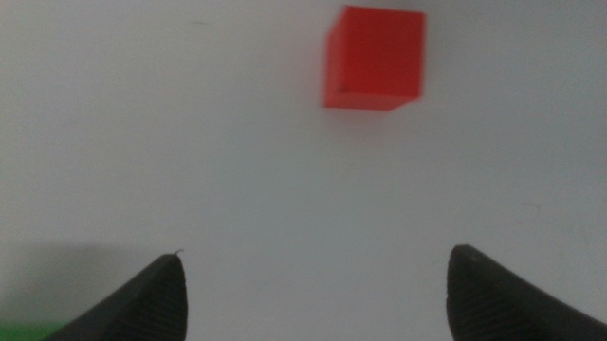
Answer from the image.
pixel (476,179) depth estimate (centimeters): 30.4
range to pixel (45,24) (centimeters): 26.8
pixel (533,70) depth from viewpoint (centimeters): 31.2
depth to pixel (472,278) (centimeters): 10.2
